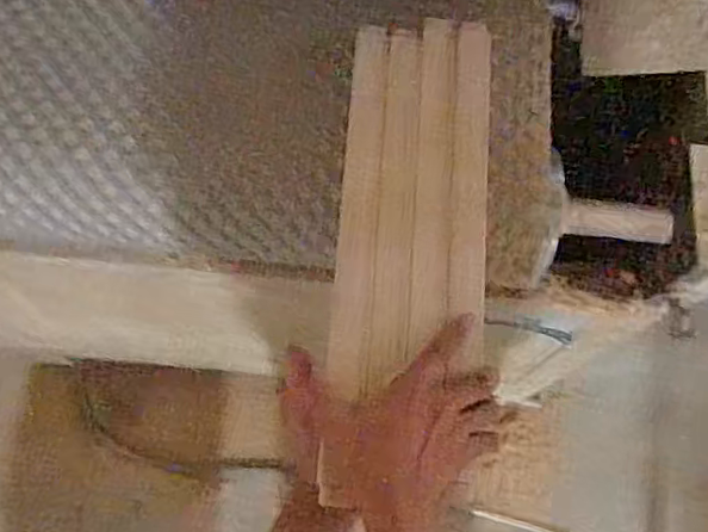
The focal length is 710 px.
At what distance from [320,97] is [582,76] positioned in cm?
27.5

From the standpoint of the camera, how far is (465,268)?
0.573 meters

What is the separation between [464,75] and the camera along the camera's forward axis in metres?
0.638

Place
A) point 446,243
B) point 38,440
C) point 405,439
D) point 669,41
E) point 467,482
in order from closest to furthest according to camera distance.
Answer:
point 405,439
point 446,243
point 669,41
point 467,482
point 38,440

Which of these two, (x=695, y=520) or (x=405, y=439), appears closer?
(x=405, y=439)

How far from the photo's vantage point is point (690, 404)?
1.503 metres

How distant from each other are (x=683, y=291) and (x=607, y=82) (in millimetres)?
221

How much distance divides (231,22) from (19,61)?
0.667ft

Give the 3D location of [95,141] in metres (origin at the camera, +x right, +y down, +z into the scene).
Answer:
(-0.232, -0.112, 0.634)

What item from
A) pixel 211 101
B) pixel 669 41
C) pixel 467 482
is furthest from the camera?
pixel 467 482

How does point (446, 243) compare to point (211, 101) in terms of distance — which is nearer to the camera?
point (446, 243)

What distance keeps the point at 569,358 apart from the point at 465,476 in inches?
12.91

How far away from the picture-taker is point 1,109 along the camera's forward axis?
0.646 metres

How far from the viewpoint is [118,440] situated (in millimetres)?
1556

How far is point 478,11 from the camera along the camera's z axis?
0.677 meters

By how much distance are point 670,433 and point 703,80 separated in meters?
1.017

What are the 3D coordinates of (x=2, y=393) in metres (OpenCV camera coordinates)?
(-0.744, 0.269, 1.497)

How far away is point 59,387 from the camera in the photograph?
1560mm

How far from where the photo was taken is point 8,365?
1491 mm

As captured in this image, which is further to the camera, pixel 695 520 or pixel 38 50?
pixel 695 520

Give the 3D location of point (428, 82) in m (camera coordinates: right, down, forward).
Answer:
(0.067, -0.165, 0.637)

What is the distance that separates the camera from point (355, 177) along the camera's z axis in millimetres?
602

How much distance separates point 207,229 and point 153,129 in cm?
10.2
